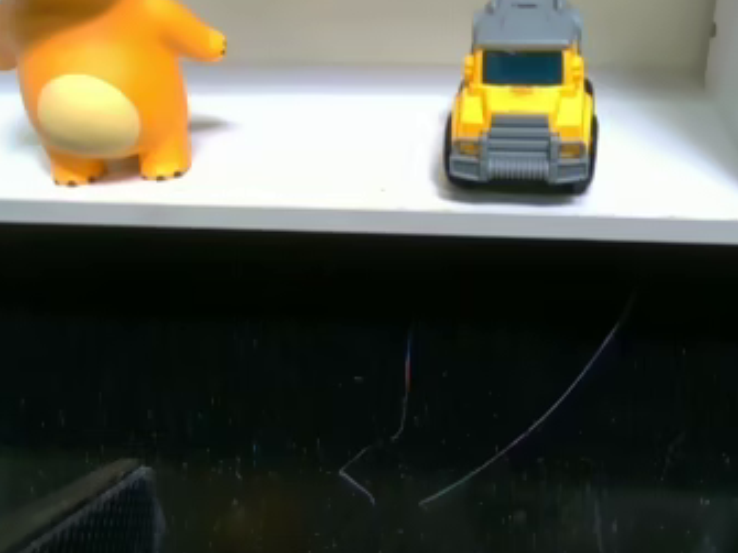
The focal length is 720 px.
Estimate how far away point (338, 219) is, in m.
0.308
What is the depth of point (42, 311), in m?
0.402
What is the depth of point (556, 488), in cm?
29.4
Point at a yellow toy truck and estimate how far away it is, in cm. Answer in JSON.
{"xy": [525, 128], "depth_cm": 28.0}
